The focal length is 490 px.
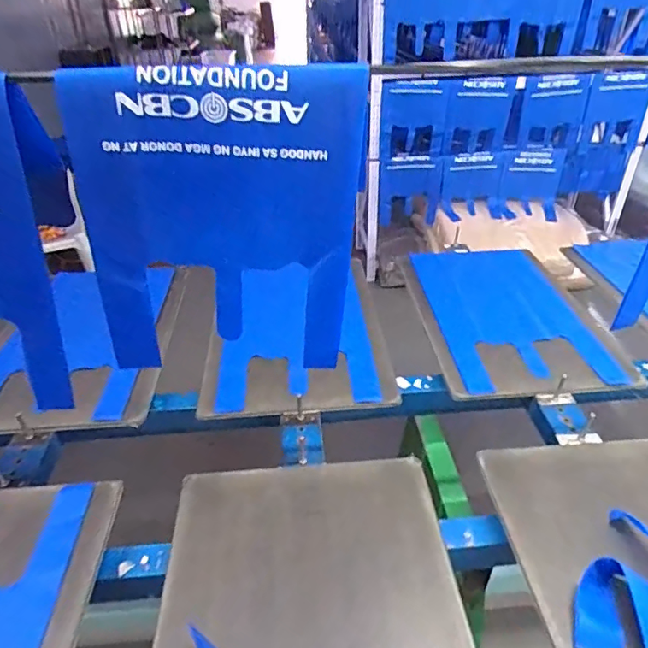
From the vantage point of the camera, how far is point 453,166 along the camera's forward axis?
8.859 feet

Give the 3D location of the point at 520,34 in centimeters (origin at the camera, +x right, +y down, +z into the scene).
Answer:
(92.8, -136.9, 231.0)

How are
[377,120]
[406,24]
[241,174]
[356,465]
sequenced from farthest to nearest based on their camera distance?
1. [377,120]
2. [406,24]
3. [356,465]
4. [241,174]

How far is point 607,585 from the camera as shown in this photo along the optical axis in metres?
0.65

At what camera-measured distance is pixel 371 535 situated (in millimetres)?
730

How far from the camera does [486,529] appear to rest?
2.679ft

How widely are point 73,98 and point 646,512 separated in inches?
40.47

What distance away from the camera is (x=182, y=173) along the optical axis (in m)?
0.59

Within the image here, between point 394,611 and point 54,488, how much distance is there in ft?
1.86

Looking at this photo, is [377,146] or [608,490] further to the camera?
[377,146]

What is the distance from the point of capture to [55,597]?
674 millimetres

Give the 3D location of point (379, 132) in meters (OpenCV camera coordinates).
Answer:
(0.292, -0.997, 2.547)

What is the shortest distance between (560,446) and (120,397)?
2.806 feet

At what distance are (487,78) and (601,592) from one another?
7.897 ft

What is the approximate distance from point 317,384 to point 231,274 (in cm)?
39.6

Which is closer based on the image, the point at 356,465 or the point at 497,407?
the point at 356,465

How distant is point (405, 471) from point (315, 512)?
0.16 m

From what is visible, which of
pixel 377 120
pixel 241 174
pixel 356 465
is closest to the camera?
pixel 241 174

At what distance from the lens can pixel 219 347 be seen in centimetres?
109.9

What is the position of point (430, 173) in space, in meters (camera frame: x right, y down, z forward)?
(0.595, -0.839, 2.730)

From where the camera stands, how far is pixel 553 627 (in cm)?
63.2

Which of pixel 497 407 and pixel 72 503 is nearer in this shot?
pixel 72 503

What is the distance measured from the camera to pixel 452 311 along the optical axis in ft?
4.00
